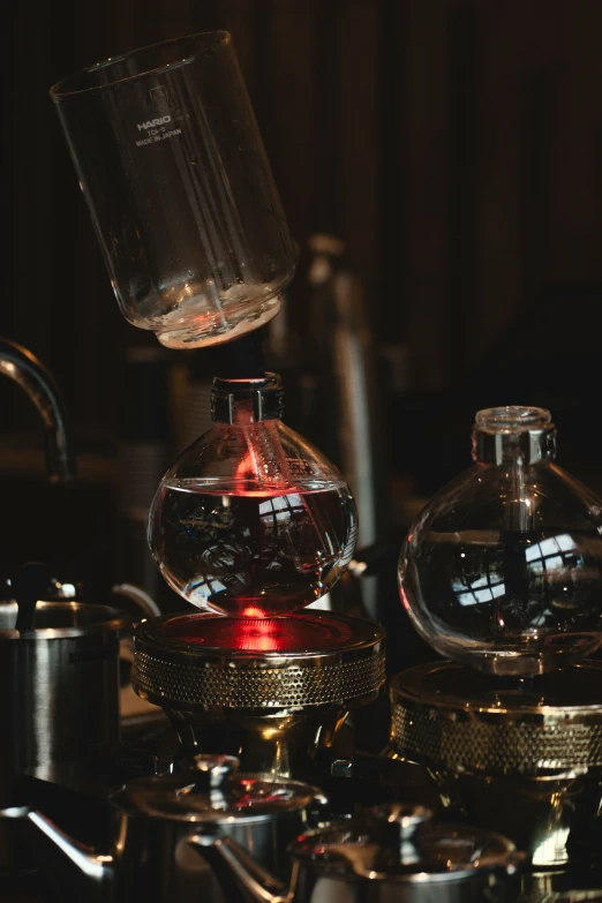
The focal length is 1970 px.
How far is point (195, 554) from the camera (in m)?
1.043
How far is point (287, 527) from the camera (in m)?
1.038
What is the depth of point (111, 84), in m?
1.041
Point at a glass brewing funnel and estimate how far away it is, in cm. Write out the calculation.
Location: (180, 188)
Edges: (138, 50), (226, 340)
Size in the image = √((226 - 138)² + (340 - 50)²) = 303 px
Actual size ≈ 16.2 cm
Distance from the camera = focal length · actual size / size in the image = 1970 · 16.2 / 303 = 105.3 cm
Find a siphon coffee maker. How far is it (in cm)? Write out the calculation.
Location: (247, 464)
Edges: (155, 49), (287, 775)
Size in the image = √((287 - 155)² + (775 - 49)²) = 738 px
Actual size ≈ 39.4 cm
Distance from the camera = focal length · actual size / size in the image = 1970 · 39.4 / 738 = 105.2 cm
